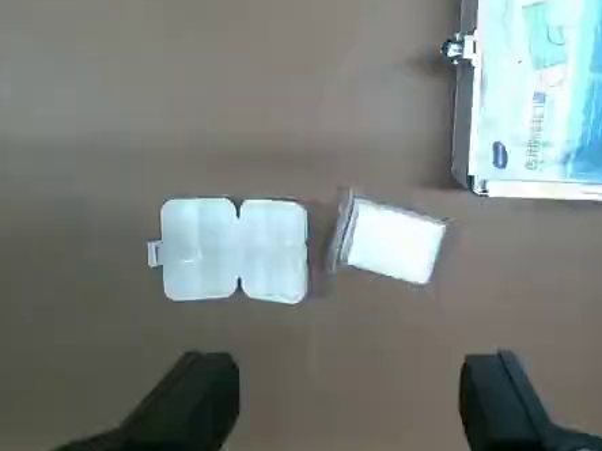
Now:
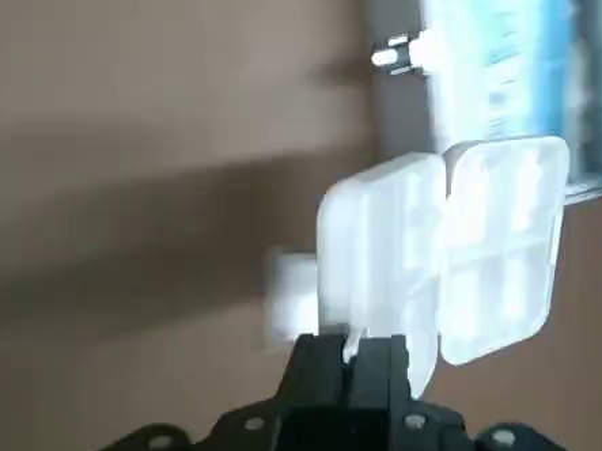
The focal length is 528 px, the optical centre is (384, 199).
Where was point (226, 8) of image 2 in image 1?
[352, 3]
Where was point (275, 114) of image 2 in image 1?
[373, 87]
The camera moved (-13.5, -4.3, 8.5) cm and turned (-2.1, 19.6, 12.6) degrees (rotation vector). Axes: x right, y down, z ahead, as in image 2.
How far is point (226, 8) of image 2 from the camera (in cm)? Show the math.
Match in image 1: (352, 3)
Lens distortion: small
Without the rotation = (352, 3) rotated by (2.1, -19.6, -12.6) degrees = (107, -6)
Disparity in x = 107 - 226 = -119 px
Pixels from centre = 107 - 384 = -277 px
Depth = (focal length × move right - pixels from centre × move ahead) / disparity = (528 × (-13.5) - (-277) × 8.5) / (-119) = (-7128 - (-2354.5)) / (-119) = -4773.5 / (-119) = 40.1 cm
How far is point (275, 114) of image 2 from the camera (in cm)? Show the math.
Match in image 1: (373, 87)
Lens distortion: small
Without the rotation = (373, 87) rotated by (2.1, -19.6, -12.6) degrees = (154, 84)
Disparity in x = 154 - 275 = -121 px
Pixels from centre = 154 - 384 = -230 px
Depth = (focal length × move right - pixels from centre × move ahead) / disparity = (528 × (-13.5) - (-230) × 8.5) / (-121) = (-7128 - (-1955)) / (-121) = -5173 / (-121) = 42.8 cm
